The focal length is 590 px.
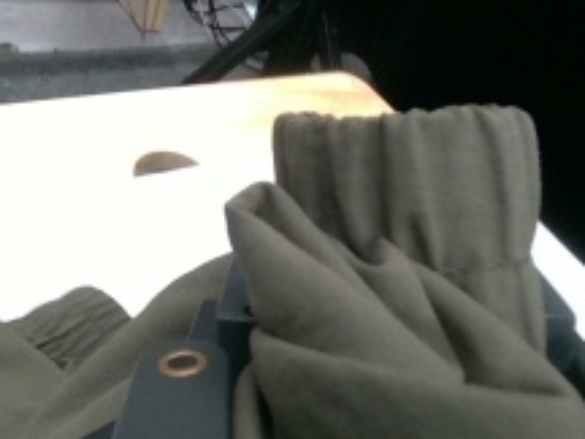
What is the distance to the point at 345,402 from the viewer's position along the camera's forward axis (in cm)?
6.9

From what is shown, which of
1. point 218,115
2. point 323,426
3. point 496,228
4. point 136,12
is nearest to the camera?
point 323,426

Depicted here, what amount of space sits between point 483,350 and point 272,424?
2.9 cm

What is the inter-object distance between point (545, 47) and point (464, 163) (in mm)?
1184

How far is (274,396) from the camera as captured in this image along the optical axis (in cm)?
7.4

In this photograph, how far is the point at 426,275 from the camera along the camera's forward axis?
8.8 cm

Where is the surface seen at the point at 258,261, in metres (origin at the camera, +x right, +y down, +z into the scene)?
(-0.005, 0.006, 0.088)

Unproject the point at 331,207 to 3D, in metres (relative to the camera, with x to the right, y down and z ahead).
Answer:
(0.007, -0.002, 0.099)

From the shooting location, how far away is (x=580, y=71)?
1.083 meters

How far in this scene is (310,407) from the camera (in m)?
0.071

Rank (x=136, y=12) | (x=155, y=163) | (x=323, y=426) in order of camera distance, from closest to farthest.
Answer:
(x=323, y=426) < (x=155, y=163) < (x=136, y=12)

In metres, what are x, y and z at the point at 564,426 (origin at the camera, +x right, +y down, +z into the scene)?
(0.030, 0.023, 0.063)

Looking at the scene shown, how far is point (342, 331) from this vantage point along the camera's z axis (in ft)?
0.254

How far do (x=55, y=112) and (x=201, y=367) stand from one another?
0.344 meters

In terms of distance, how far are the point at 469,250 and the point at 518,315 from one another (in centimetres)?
1.2

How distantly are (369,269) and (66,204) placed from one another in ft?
0.839

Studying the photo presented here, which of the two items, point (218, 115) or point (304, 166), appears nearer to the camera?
point (304, 166)

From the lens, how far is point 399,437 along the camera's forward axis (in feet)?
0.213

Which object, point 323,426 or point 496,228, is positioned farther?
point 496,228

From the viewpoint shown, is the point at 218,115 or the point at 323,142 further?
the point at 218,115

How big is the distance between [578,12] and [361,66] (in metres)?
0.560

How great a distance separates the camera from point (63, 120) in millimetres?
379

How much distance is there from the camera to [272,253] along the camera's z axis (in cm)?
8.8
